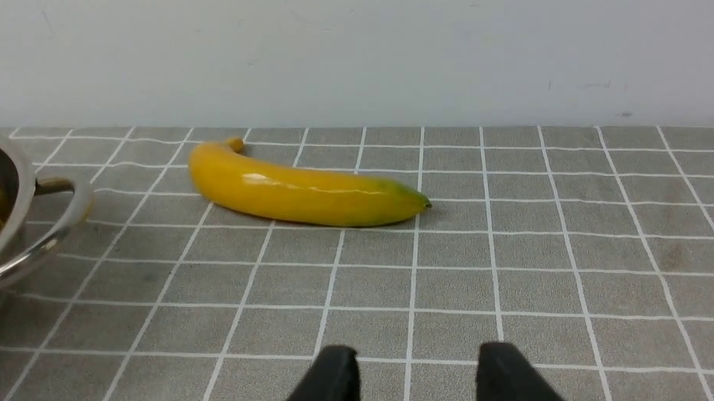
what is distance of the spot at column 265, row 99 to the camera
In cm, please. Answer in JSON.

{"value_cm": 57.5}

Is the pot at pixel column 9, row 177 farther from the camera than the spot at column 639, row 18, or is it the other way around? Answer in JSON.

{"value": "spot at column 639, row 18"}

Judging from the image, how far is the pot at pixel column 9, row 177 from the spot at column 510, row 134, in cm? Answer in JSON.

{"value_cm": 34.8}

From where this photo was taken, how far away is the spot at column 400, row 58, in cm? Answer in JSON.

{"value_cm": 54.3}

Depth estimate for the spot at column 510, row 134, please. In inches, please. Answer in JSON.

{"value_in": 21.6}

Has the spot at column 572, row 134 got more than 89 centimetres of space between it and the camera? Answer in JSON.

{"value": false}

